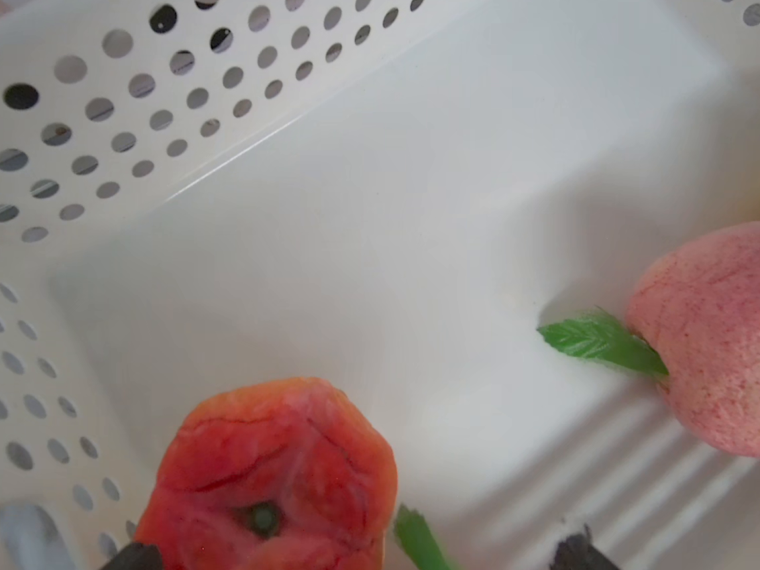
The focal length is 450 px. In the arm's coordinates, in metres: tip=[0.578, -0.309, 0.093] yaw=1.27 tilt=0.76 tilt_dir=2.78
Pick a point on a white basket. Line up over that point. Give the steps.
White basket: at (476, 156)
Going straight down, the gripper lands at: (355, 555)
Error right in the picture: about 0.055 m
Error up in the picture: about 0.135 m
Picture right, in the arm's axes = (cos(yaw), sin(yaw)) = (cos(1.27), sin(1.27)) = (0.296, 0.955)
Picture up, in the arm's axes = (-sin(yaw), cos(yaw)) = (-0.955, 0.296)
Move = error right * picture right + error up * picture up = 0.055 * (0.296, 0.955) + 0.135 * (-0.955, 0.296) = (-0.113, 0.092) m
New position = tip + move = (0.578, -0.309) + (-0.113, 0.092) = (0.465, -0.217) m
Distance to move = sqrt((-0.113)^2 + 0.092^2) = 0.146 m
Already lined up (within 0.02 m)? 0.146 >= 0.02, so no
